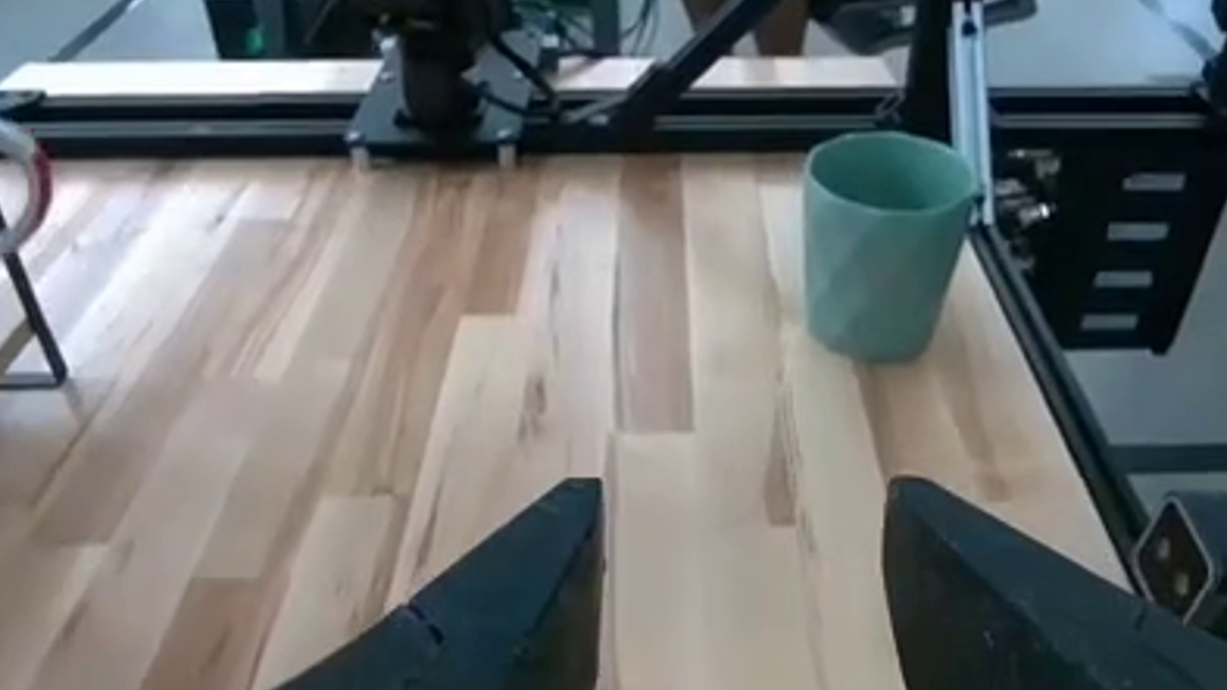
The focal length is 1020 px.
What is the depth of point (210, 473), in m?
0.49
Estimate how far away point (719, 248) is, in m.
0.65
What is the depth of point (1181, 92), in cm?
79.0
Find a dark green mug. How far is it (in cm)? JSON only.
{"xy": [891, 185], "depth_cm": 55.9}
